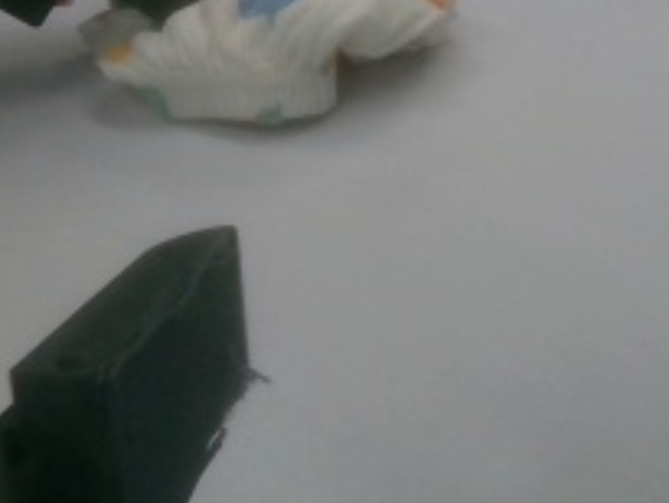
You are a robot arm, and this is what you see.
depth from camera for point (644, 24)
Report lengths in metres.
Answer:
0.341 m
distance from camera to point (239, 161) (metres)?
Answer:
0.268 m
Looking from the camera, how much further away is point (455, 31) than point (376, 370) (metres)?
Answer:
0.154 m
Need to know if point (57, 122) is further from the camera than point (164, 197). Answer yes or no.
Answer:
yes
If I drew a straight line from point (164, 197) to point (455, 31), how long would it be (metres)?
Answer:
0.173 m
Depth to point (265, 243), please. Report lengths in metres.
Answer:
0.232 m
